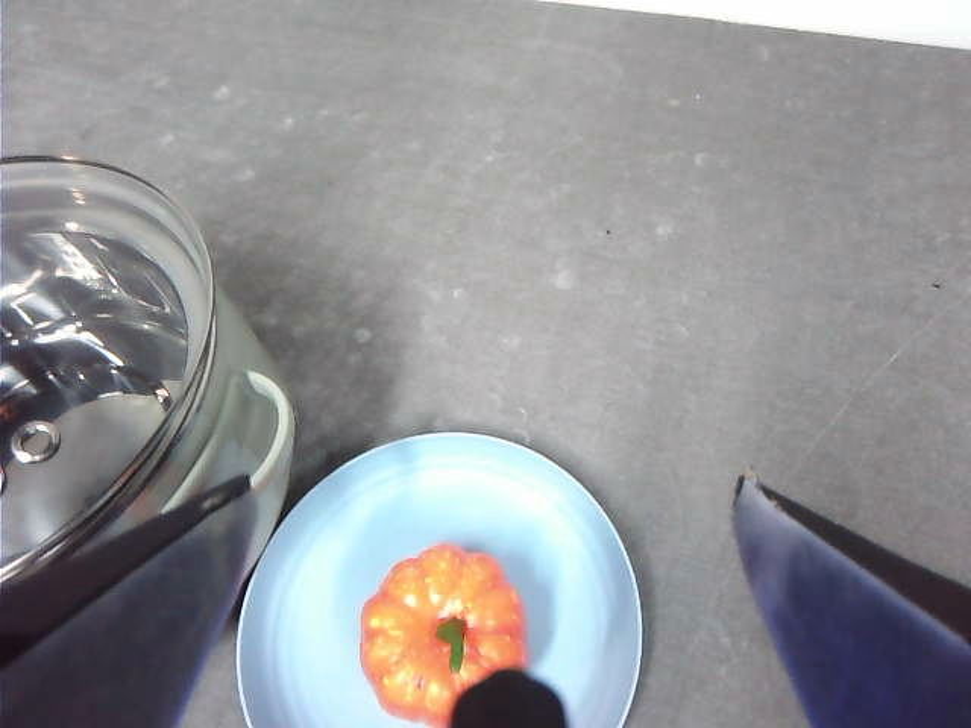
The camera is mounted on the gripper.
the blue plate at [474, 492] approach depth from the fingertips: 227 millimetres
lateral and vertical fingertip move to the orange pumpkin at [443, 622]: 24 millimetres to the left / 147 millimetres down
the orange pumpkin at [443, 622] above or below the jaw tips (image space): below
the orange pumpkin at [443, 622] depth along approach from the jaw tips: 128 millimetres
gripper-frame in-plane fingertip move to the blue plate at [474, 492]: 13 millimetres to the left / 142 millimetres down
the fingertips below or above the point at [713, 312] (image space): below
